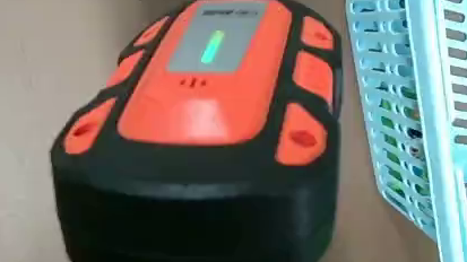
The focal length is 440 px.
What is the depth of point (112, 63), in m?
0.42
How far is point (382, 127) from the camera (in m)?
0.45
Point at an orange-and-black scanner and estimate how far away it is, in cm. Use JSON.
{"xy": [195, 172], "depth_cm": 8.0}
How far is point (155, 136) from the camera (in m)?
0.09
